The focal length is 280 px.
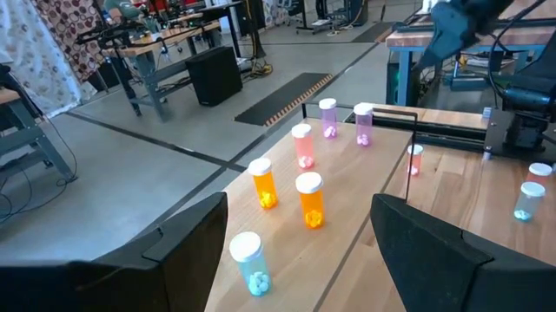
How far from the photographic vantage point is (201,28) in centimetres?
331.0

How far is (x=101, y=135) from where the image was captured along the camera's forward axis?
10.649 ft

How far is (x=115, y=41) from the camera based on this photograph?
3.090m

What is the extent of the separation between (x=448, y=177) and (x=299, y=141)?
1.168ft

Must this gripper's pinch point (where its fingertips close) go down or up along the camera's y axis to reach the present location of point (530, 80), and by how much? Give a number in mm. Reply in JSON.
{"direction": "up", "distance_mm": 158}

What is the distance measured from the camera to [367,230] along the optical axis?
1.577 feet

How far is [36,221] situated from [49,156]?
58.3 cm

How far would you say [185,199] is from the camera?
200.4 cm

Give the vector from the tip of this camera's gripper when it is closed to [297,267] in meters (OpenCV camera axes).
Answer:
(0.007, 0.088, 0.166)

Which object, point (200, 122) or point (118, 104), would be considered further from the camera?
point (118, 104)

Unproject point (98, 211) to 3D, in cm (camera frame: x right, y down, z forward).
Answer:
(-133.9, 39.0, 206.2)

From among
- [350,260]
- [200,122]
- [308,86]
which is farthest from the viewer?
[308,86]

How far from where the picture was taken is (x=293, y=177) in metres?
0.396

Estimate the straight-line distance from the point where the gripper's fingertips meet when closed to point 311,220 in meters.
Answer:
0.208

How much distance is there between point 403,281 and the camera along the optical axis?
8.5cm

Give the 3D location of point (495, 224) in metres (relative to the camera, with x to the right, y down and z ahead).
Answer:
(0.347, 0.106, 0.447)

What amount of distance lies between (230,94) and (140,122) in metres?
1.158

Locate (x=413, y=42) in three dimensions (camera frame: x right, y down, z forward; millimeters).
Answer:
(728, -633, 1515)

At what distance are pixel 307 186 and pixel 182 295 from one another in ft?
0.725

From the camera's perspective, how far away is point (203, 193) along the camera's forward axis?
2.030 m

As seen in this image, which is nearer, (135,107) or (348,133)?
(348,133)

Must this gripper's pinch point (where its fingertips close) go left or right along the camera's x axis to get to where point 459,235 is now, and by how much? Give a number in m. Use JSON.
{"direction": "right", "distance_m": 0.036}

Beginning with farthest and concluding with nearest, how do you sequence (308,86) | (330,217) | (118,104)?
(118,104)
(308,86)
(330,217)

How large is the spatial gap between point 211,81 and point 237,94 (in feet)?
1.282

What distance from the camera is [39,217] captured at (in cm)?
210.4

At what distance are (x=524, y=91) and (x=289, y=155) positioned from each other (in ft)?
1.467
